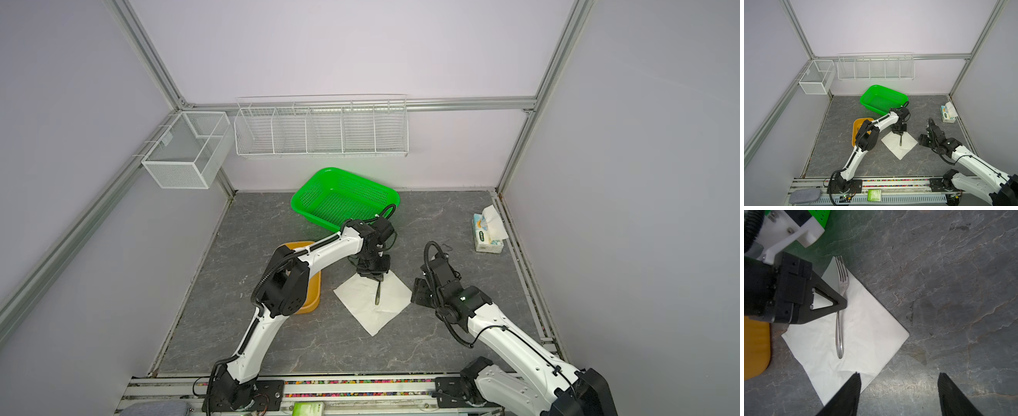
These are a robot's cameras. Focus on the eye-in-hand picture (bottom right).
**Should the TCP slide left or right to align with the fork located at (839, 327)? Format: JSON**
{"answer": "left"}

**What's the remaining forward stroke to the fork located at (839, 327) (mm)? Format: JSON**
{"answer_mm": 125}

